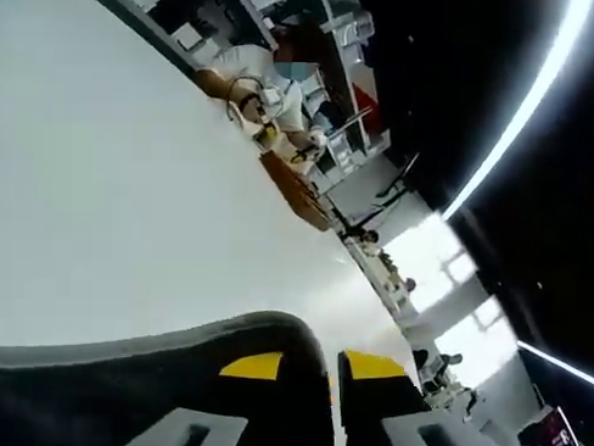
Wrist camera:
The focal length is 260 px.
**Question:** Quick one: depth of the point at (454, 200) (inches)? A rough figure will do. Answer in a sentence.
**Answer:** The point at (454, 200) lies at roughly 152 inches from the camera.

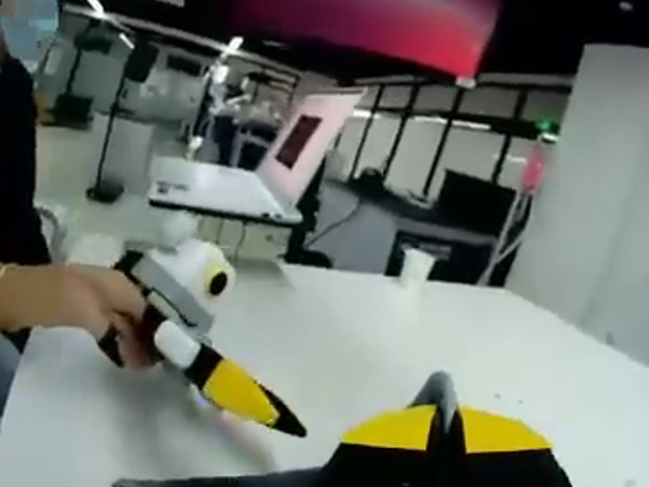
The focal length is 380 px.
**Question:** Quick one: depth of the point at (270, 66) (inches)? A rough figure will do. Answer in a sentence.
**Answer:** The point at (270, 66) lies at roughly 242 inches from the camera.

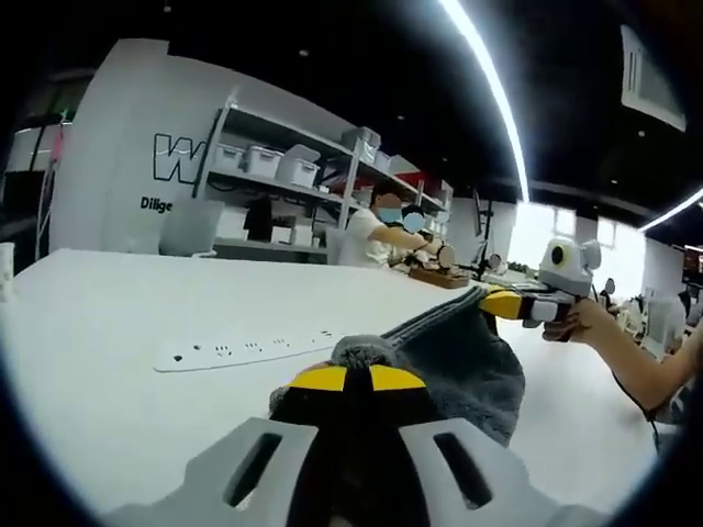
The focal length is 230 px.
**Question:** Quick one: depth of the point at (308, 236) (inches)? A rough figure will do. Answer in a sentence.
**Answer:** The point at (308, 236) lies at roughly 100 inches from the camera.

